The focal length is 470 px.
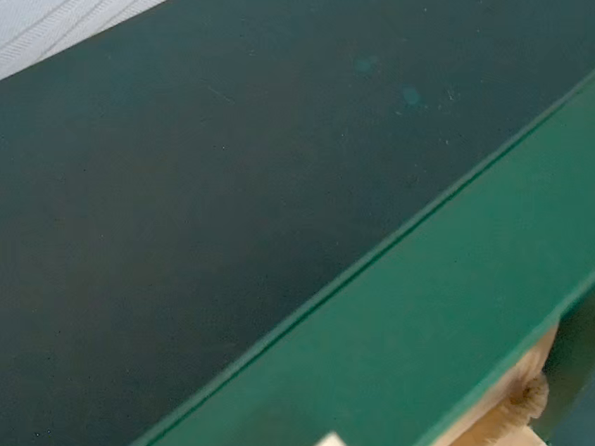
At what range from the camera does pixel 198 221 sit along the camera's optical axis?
30.7cm

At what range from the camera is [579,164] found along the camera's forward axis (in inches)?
3.58

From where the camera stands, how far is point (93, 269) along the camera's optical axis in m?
0.29

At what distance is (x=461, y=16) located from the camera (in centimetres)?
40.6

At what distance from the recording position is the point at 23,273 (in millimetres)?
282

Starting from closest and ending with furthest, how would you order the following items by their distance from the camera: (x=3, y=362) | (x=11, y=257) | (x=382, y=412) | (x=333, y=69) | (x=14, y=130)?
(x=382, y=412) → (x=3, y=362) → (x=11, y=257) → (x=14, y=130) → (x=333, y=69)

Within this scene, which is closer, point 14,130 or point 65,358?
point 65,358

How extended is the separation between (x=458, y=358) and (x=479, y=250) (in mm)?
20

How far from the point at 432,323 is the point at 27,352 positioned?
0.865 ft

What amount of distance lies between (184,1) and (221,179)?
0.16 metres

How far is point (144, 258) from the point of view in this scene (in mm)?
293

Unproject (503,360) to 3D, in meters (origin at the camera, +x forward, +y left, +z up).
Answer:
(0.069, -0.030, -0.019)

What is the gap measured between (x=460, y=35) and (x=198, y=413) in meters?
0.39

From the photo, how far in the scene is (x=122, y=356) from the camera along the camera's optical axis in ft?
0.87

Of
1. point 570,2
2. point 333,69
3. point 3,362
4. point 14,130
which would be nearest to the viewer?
point 3,362

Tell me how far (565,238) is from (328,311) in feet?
0.14

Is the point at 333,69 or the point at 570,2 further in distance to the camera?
the point at 570,2

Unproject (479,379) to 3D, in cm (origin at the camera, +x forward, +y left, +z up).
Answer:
(6.8, -2.6, -2.1)

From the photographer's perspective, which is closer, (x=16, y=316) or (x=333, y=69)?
(x=16, y=316)

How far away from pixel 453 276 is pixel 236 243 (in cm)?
23.2

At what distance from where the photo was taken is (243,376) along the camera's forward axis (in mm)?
73

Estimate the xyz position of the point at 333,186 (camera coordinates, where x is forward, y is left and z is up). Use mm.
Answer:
(326, -24, 22)

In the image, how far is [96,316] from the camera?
0.28 meters
